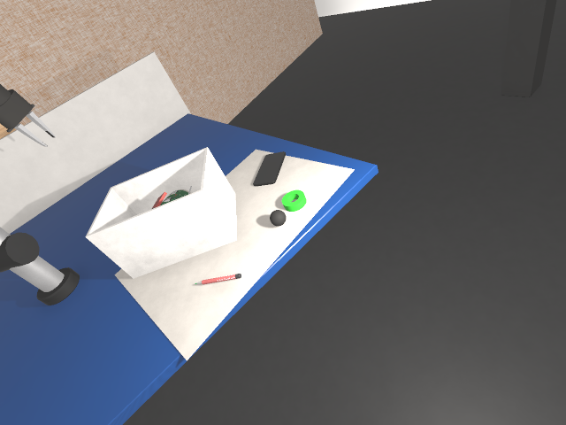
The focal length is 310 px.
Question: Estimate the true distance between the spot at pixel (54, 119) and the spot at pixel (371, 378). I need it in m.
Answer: 1.70 m

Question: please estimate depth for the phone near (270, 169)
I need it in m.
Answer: 0.95 m

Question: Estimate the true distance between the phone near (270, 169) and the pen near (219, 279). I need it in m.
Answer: 0.39 m

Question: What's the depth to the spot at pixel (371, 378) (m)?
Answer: 1.29 m

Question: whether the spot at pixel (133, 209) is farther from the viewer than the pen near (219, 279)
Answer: Yes

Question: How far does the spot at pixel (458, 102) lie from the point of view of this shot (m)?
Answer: 2.43 m

